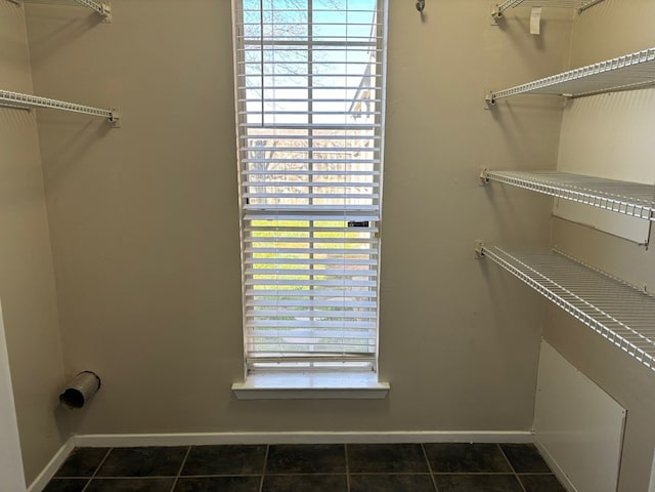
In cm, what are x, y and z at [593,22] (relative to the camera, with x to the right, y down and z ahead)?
(100, -84, 169)

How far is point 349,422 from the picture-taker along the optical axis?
215cm

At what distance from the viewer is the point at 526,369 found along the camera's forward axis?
211cm

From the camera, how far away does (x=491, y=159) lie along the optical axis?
1.92m

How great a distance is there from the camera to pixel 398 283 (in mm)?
2014

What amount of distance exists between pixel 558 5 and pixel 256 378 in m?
2.06

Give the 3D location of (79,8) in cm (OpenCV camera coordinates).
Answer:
(-98, -94, 177)

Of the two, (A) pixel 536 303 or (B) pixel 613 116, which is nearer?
(B) pixel 613 116

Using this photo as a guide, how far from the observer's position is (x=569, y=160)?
1848 mm

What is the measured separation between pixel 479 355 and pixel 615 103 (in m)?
1.18

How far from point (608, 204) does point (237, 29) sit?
1.54m

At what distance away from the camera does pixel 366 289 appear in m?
2.11

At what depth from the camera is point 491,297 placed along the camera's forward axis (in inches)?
80.0

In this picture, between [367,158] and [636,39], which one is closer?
[636,39]

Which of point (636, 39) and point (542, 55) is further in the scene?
point (542, 55)

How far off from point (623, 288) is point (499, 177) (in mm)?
571

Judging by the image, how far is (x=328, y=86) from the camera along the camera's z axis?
6.26 feet

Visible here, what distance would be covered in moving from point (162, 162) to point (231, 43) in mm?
565

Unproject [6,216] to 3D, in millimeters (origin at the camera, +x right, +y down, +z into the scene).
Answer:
(-1185, -108, 1652)

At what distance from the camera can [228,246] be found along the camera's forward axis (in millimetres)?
1971

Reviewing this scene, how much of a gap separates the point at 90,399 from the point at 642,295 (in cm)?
227
